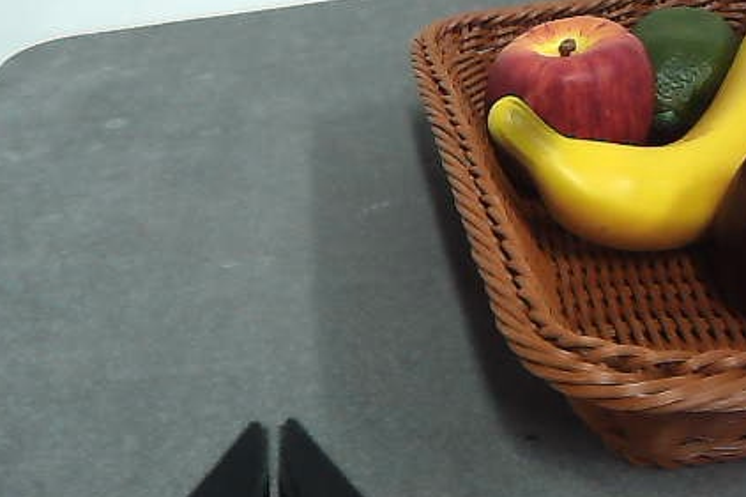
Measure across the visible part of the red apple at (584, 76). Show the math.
Actual size ≈ 6.6 cm
Endpoints: (491, 65), (654, 85)
Size in the image = sqrt((654 - 491)^2 + (85 - 65)^2) = 164 px
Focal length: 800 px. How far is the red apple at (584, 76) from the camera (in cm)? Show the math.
Distance from the camera = focal length * actual size / size in the image = 800 * 6.6 / 164 = 32.2 cm
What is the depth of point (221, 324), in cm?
33.8
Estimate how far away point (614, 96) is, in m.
0.321
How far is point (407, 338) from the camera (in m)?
0.314
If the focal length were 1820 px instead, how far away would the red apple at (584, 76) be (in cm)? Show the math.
Distance from the camera = focal length * actual size / size in the image = 1820 * 6.6 / 164 = 73.2 cm
